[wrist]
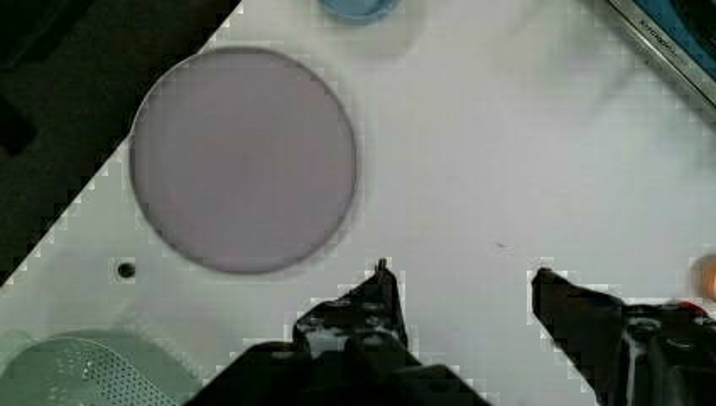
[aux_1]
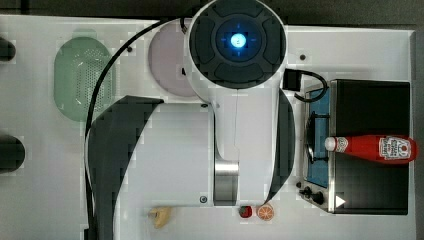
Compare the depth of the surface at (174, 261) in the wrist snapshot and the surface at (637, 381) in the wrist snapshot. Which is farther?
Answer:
The surface at (174, 261) in the wrist snapshot.
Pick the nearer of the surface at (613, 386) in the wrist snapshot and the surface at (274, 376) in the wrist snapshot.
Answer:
The surface at (274, 376) in the wrist snapshot.
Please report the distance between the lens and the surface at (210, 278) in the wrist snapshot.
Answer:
0.525 m.
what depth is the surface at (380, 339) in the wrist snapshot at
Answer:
0.110 m.
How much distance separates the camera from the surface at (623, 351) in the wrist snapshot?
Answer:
0.121 m.
